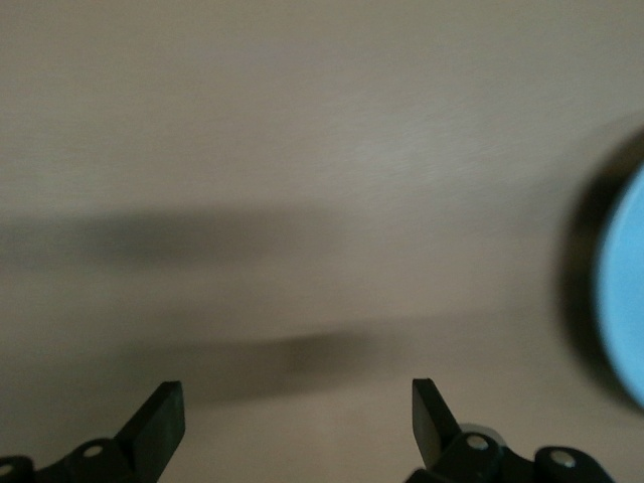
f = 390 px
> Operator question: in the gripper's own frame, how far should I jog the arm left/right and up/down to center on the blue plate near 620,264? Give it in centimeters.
18.4 cm to the right, then 4.0 cm up
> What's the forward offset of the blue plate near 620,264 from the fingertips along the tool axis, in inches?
2.5 in
